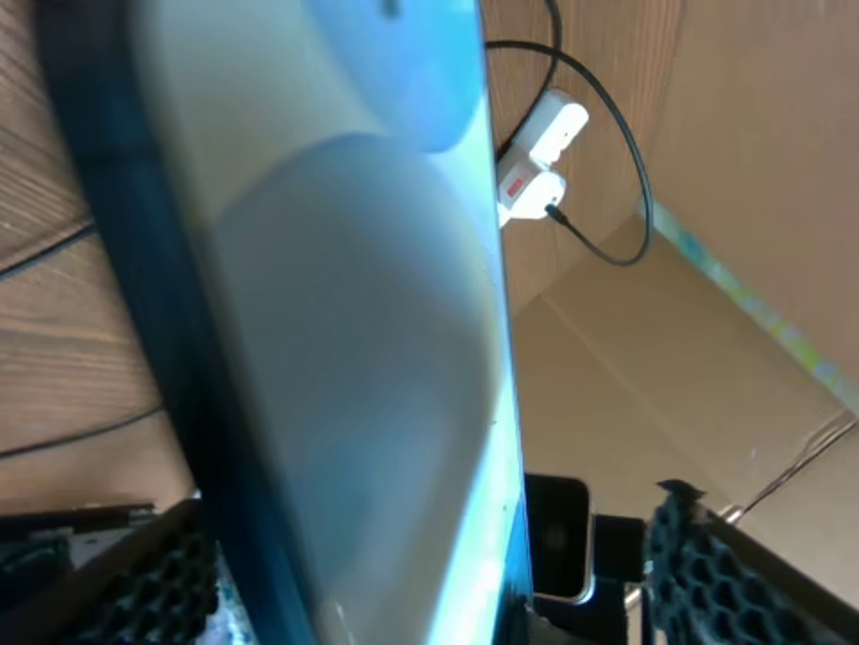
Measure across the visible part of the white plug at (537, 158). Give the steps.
True size: about 11.2 cm
Opposite edges: (518, 217), (559, 91)
Size in the image = sqrt((559 - 518)^2 + (217 - 91)^2) = 133 px
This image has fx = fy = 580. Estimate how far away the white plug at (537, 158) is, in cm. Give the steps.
Depth = focal length * true size / size in the image = 580 * 11.2 / 133 = 48.8 cm
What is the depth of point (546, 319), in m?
0.994
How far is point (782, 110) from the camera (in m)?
0.539
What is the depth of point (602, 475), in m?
0.913
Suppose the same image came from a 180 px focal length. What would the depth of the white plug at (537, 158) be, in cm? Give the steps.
Depth = focal length * true size / size in the image = 180 * 11.2 / 133 = 15.2 cm
